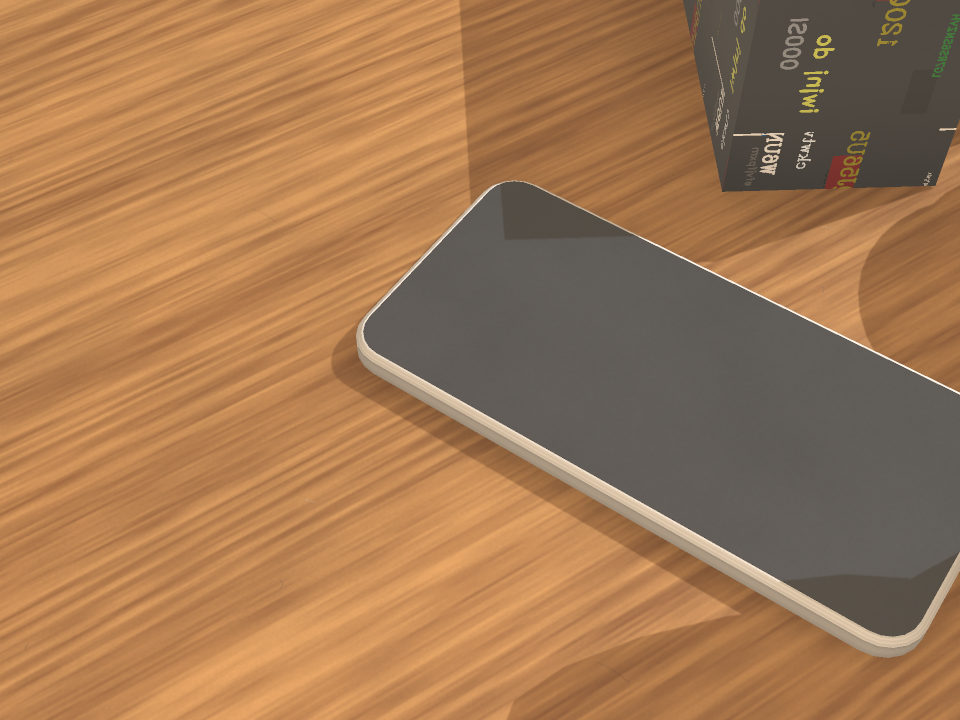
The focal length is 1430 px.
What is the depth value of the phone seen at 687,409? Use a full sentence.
The phone seen at 687,409 appears at a camera distance of 0.359 metres.
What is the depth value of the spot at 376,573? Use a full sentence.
The spot at 376,573 appears at a camera distance of 0.340 metres.
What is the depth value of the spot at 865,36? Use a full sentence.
The spot at 865,36 appears at a camera distance of 0.372 metres.
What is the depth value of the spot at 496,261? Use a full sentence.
The spot at 496,261 appears at a camera distance of 0.389 metres.
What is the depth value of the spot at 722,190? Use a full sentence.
The spot at 722,190 appears at a camera distance of 0.415 metres.
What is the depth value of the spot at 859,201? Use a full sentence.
The spot at 859,201 appears at a camera distance of 0.415 metres.
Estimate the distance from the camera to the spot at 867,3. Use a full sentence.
The camera sees the spot at 867,3 at a depth of 0.364 metres.
